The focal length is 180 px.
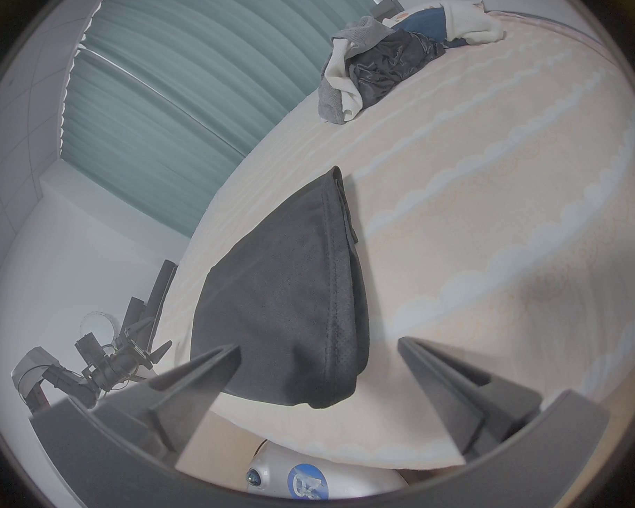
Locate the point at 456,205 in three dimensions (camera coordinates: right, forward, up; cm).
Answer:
(9.2, 10.0, 3.2)

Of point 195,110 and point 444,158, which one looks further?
point 195,110

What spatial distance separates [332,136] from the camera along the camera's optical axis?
0.283 metres

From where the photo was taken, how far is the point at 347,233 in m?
0.138

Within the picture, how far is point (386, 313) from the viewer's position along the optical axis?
102mm

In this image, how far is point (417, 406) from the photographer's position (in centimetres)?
6.6

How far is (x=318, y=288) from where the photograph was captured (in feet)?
0.420

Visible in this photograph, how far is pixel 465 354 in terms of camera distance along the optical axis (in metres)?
0.065

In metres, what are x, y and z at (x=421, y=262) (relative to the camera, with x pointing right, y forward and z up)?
(0.064, 0.102, -0.005)

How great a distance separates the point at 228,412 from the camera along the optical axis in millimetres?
150

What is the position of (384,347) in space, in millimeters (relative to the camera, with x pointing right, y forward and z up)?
(39, 93, -53)

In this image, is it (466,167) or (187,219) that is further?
(187,219)

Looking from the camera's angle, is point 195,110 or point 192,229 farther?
point 192,229

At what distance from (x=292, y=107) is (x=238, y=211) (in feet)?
4.352

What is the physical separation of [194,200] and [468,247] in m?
2.455

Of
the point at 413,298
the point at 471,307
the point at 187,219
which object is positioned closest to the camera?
the point at 471,307

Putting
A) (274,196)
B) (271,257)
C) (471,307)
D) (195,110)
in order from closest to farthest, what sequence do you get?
1. (471,307)
2. (271,257)
3. (274,196)
4. (195,110)

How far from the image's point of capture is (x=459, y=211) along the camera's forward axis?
9.6cm

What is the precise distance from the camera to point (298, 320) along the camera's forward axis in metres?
0.126

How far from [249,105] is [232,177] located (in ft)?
2.295

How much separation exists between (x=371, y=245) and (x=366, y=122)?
21.7 cm

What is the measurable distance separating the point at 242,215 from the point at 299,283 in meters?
0.339

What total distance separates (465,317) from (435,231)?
0.055m
